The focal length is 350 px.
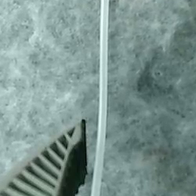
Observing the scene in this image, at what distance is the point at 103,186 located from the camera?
133 mm

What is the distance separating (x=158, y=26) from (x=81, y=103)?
0.134 ft

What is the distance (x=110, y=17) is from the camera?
0.432ft

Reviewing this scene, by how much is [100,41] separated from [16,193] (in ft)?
0.210

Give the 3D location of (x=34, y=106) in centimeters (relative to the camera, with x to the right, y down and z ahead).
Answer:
(-2.4, 0.3, 13.9)

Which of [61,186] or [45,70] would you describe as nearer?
[61,186]

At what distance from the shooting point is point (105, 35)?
13.2 cm

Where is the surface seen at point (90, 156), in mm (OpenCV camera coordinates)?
(-3, 22, 134)

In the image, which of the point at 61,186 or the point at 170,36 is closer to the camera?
the point at 61,186

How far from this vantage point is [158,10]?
0.128 metres

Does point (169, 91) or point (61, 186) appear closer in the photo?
point (61, 186)

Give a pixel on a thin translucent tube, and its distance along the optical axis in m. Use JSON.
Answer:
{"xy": [103, 83], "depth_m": 0.132}

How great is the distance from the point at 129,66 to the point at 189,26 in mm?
26

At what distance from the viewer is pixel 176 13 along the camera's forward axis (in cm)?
12.6

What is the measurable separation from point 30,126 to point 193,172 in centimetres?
6.4

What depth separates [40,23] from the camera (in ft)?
0.453

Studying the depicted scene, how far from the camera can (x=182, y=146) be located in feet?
0.414

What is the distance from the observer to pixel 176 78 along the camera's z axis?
4.98 inches
